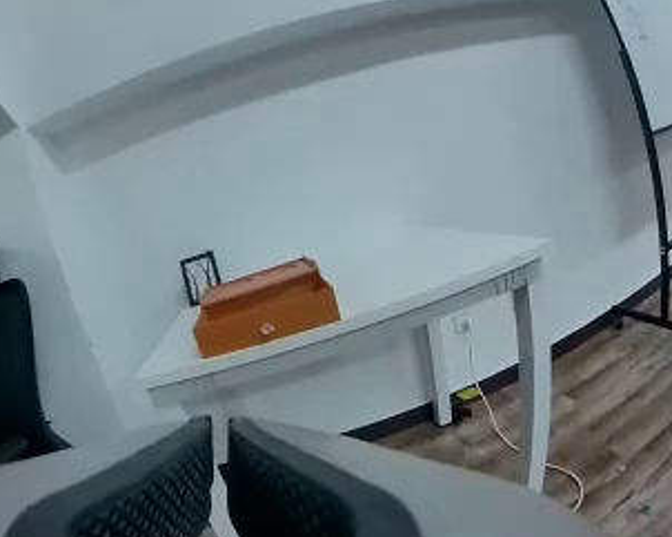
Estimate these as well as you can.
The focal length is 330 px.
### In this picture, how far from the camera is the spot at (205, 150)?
1039 mm

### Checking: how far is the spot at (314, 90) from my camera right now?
1107 mm

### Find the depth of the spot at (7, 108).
641 mm

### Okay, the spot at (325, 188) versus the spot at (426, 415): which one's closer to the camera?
the spot at (325, 188)

